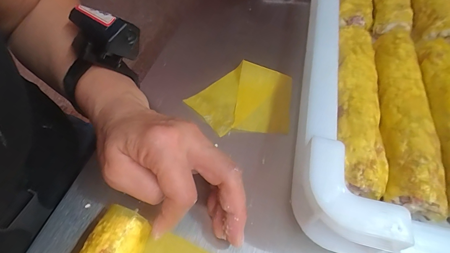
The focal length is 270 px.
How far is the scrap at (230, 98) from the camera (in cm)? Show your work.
Edges: (183, 100), (290, 100)
Real span ≈ 11.4 cm
Apparent span = 290 - 183 = 107 px
Depth = focal length × real span / apparent span = 270 × 11.4 / 107 = 28.8 cm
